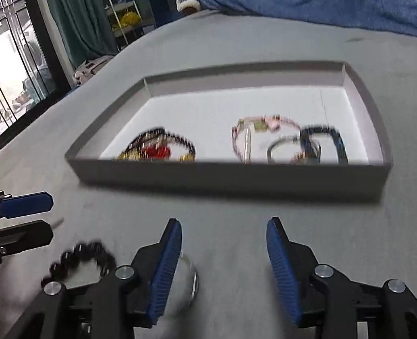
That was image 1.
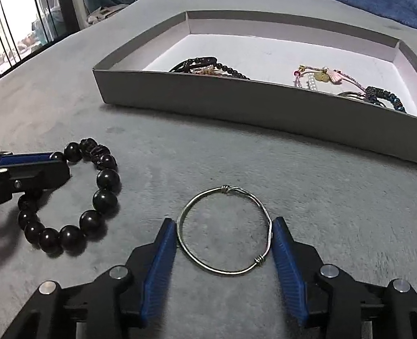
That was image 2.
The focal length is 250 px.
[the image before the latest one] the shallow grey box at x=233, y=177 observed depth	0.175 m
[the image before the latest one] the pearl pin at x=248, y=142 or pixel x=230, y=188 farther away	the pearl pin at x=248, y=142
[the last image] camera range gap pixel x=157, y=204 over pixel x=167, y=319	0.042 m
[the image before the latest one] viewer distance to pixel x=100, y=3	1.632 m
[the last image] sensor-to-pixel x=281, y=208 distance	0.125 m
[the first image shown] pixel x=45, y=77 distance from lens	1.740 m
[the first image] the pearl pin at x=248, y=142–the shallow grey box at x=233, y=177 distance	0.070 m
